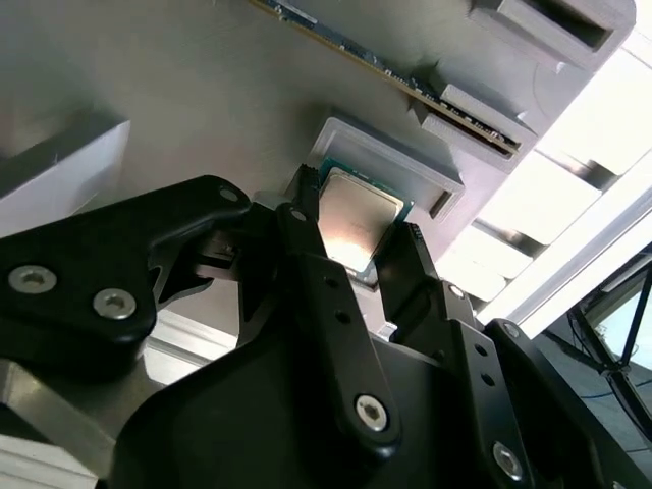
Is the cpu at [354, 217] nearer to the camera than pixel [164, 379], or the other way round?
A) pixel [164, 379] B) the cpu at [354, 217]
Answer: B
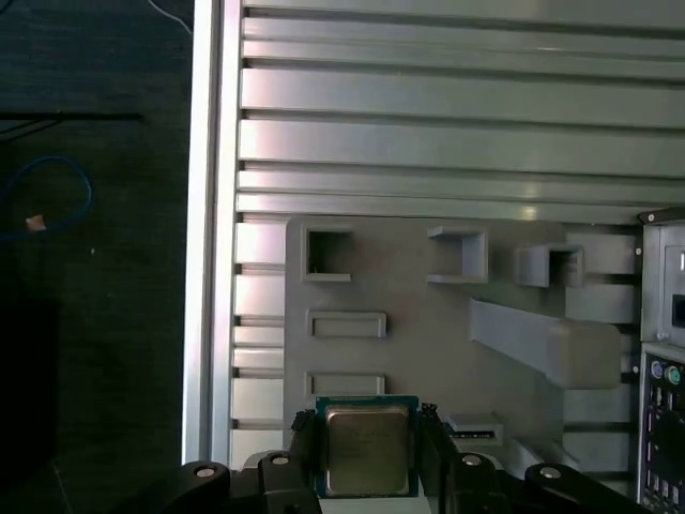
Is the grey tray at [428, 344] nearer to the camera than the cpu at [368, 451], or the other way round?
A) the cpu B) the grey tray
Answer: A
